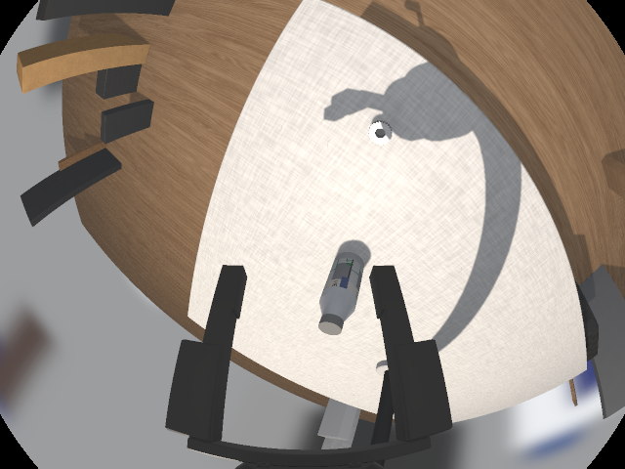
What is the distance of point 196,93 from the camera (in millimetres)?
1059

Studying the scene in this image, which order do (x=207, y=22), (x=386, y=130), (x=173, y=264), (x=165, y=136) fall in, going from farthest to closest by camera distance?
1. (x=173, y=264)
2. (x=165, y=136)
3. (x=207, y=22)
4. (x=386, y=130)

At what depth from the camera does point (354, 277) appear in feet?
1.000

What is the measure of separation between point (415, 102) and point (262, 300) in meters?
0.484

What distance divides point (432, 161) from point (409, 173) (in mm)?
32

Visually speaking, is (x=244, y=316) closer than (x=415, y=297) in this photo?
No

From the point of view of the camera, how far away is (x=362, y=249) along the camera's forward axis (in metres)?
0.333

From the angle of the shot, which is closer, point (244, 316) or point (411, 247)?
point (411, 247)

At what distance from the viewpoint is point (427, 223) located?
0.276m

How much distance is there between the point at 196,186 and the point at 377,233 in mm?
1537

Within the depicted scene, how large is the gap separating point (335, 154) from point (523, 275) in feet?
1.216

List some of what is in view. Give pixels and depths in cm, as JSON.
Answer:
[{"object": "gear", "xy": [380, 139], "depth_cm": 21.8}, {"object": "bottle", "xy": [340, 292], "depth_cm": 27.7}]

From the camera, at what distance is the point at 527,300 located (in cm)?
27.5

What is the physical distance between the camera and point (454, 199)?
0.804ft

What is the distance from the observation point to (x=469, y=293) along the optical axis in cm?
31.3

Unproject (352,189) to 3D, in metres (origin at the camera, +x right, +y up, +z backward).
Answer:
(0.051, 0.059, -0.285)

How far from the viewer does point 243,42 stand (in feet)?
2.717

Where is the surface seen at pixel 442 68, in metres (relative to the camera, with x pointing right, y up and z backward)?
(0.566, 0.718, -0.669)
